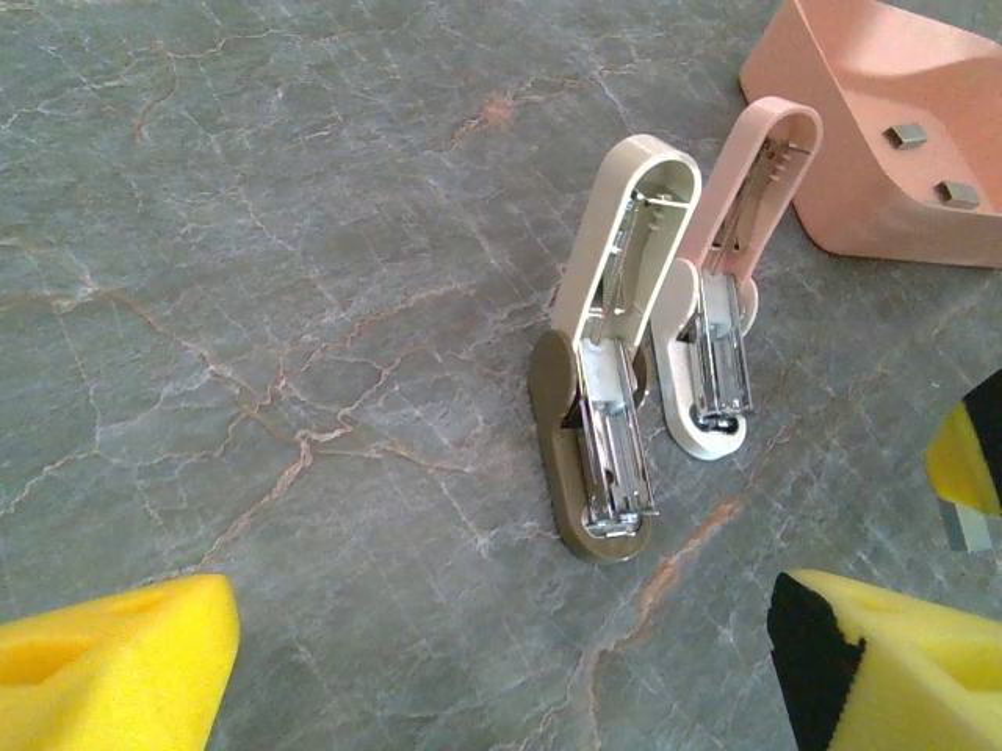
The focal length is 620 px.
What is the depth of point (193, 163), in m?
0.180
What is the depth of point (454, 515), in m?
0.164
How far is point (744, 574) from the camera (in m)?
0.190
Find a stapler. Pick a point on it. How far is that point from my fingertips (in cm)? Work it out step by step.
Where the fingertips would meet: pixel (501, 604), depth ≈ 9.4 cm
Stapler: pixel (589, 363), depth ≈ 17.6 cm
Ahead = object depth - fingertip depth = 17.6 - 9.4 = 8.2 cm
Right of the fingertips ≈ 2.6 cm
Down from the fingertips ≈ -3.8 cm
Total distance = sqrt(ahead^2 + right^2 + down^2) = sqrt(8.2^2 + 2.6^2 + (-3.8)^2) = 9.4 cm
